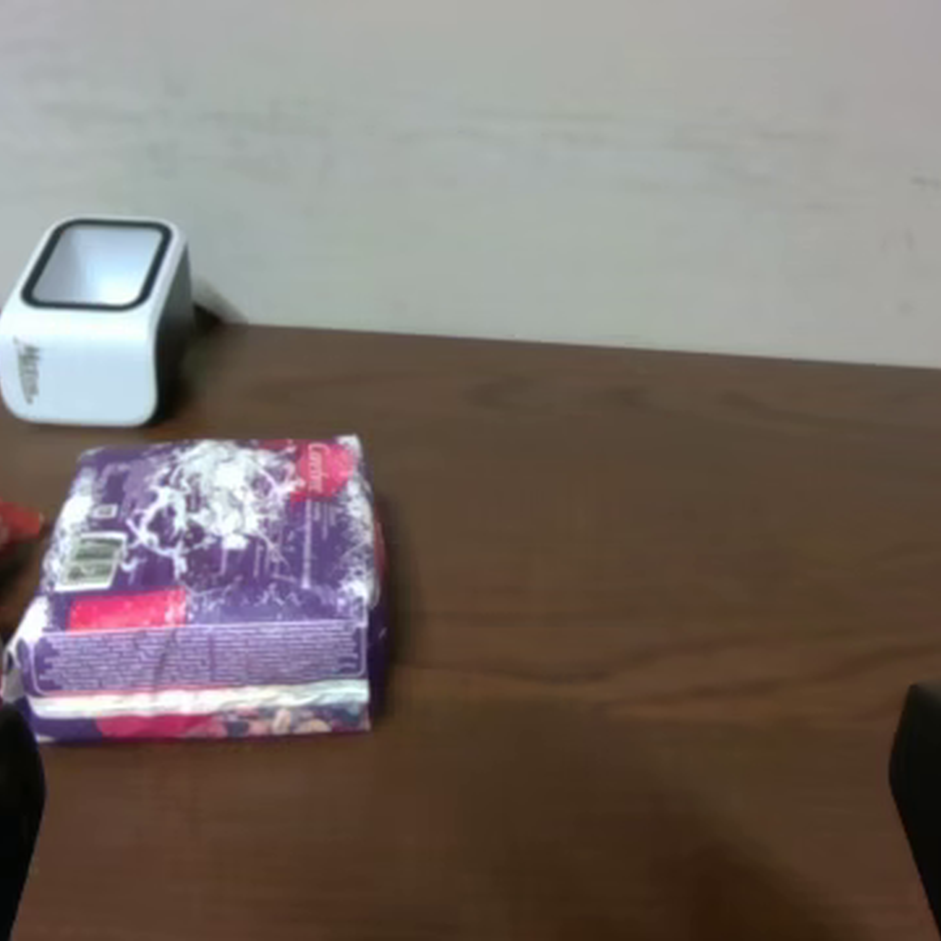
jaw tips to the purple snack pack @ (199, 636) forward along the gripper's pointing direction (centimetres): 15
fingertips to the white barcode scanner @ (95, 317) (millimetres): 423
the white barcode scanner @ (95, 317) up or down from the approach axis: down
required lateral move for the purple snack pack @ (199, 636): left
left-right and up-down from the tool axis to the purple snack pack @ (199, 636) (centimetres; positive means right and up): -8, -9
